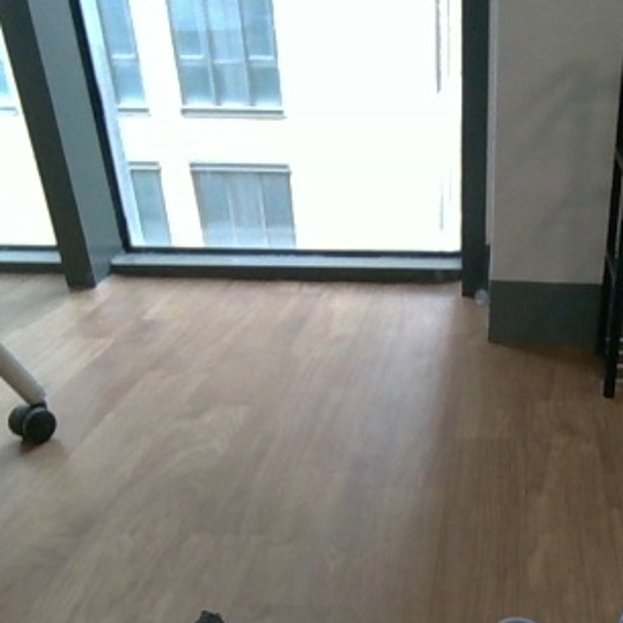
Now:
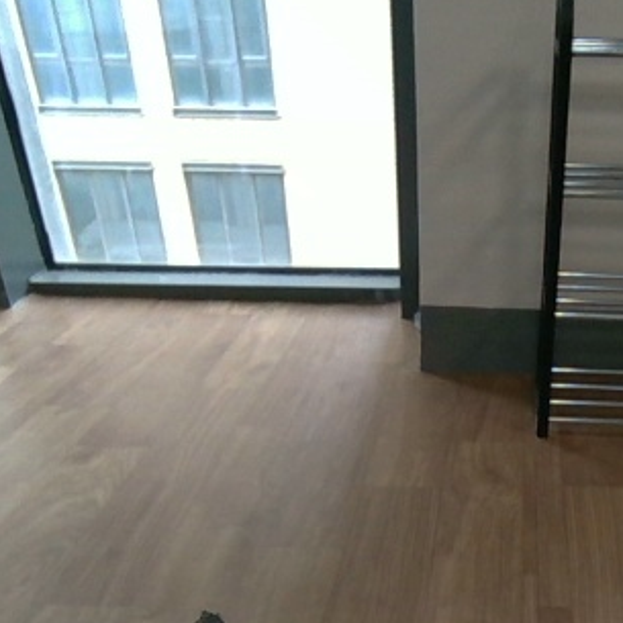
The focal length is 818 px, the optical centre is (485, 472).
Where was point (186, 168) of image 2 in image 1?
[193, 167]
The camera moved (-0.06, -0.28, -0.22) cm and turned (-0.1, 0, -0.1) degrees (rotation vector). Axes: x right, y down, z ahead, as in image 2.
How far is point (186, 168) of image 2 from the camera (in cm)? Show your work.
In image 1: (193, 167)
Lens distortion: small
With the camera's turn undone = (193, 167) rotated by (0.1, 0, 0.1) degrees = (193, 165)
Parallax in x = 193 - 186 = 7 px, too small to triangulate
Depth ≈ 183.5 cm
